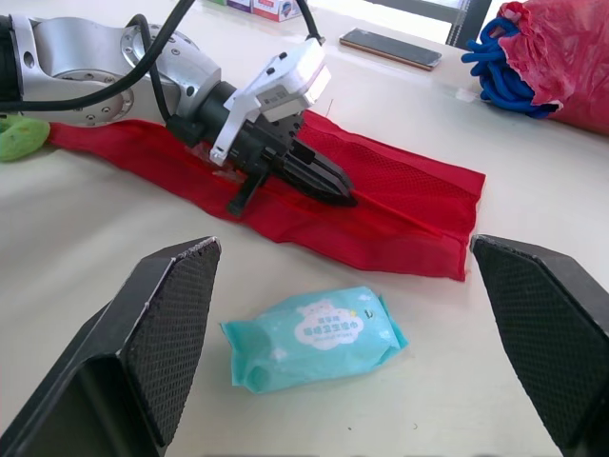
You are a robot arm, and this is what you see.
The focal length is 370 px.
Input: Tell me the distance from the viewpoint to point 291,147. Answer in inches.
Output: 11.0 inches
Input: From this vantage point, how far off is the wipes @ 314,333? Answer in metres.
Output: 0.208 metres
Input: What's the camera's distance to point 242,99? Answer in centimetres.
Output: 24.3 centimetres
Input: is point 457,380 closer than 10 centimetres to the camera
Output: nope
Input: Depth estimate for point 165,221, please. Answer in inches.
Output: 11.2 inches
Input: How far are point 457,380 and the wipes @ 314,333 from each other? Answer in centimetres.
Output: 8.5 centimetres
